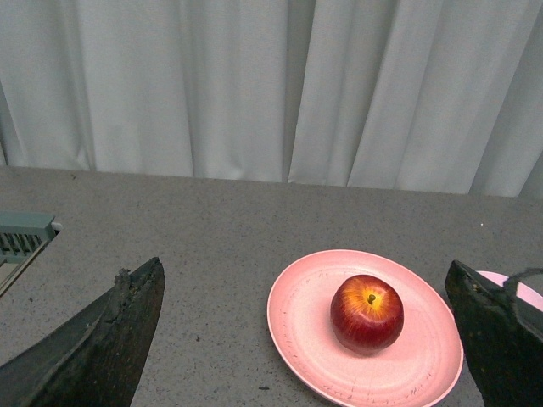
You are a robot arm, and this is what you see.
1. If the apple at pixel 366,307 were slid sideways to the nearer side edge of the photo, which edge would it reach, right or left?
right
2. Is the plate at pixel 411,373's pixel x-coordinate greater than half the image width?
yes
